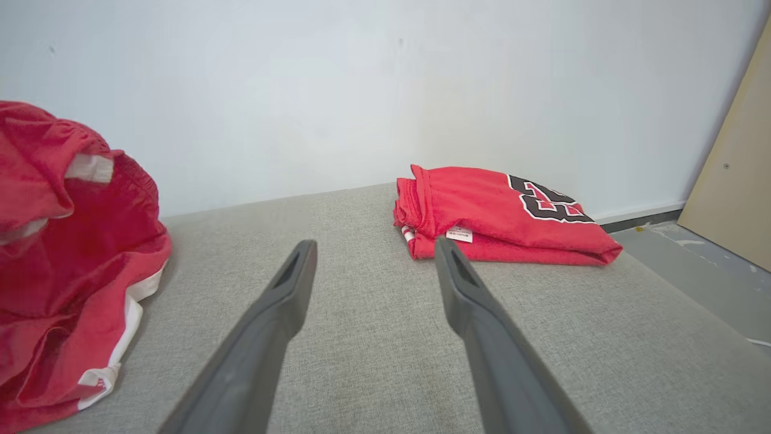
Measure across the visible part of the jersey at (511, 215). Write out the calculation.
Physical span: about 20.6 cm
Edge pixels: (393, 211), (591, 218)
Apparent span = sqrt((591 - 393)^2 + (218 - 211)^2) = 198 px
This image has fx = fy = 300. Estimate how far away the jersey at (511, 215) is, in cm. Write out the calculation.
Distance from the camera = focal length * physical span / apparent span = 300 * 20.6 / 198 = 31.2 cm
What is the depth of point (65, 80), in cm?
44.8
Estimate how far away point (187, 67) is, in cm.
47.9
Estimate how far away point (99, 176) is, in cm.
23.0
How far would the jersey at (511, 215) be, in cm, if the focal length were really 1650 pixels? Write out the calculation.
Distance from the camera = focal length * physical span / apparent span = 1650 * 20.6 / 198 = 171.7 cm
